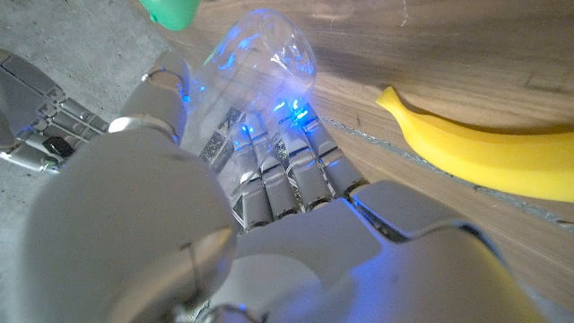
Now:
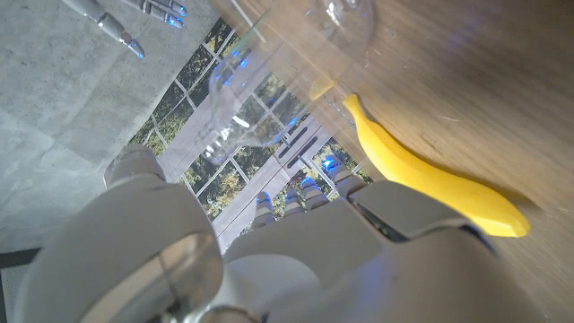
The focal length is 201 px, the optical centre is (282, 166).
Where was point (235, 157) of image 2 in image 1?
hidden
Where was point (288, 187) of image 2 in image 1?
hidden
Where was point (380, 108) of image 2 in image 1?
[433, 83]
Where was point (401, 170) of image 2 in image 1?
[503, 155]
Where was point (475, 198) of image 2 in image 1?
out of view
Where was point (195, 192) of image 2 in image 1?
hidden
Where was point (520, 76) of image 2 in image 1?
out of view
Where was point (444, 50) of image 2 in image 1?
out of view
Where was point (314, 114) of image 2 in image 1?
hidden
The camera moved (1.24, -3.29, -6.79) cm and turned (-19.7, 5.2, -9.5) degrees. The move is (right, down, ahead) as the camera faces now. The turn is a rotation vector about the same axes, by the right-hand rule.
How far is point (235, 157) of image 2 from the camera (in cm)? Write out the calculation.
In image 1: hidden, so can't triangulate
Depth ≈ 71.2 cm
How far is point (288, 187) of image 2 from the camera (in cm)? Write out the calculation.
In image 1: hidden, so can't triangulate
Depth ≈ 62.2 cm
